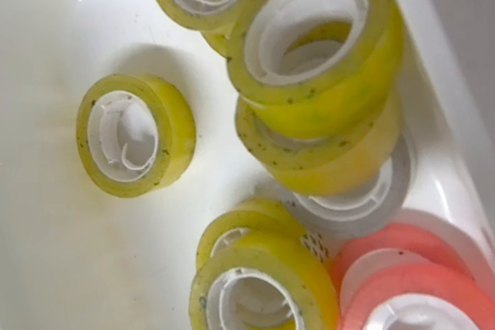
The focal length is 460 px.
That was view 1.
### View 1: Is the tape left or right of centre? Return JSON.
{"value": "left"}

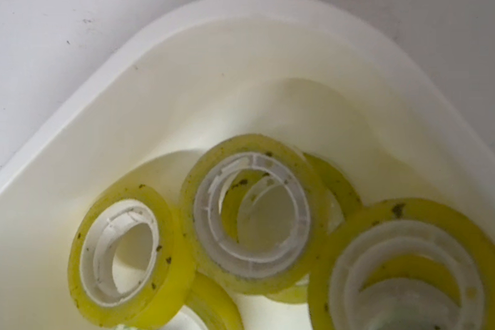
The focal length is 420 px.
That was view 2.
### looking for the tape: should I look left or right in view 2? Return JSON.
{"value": "left"}

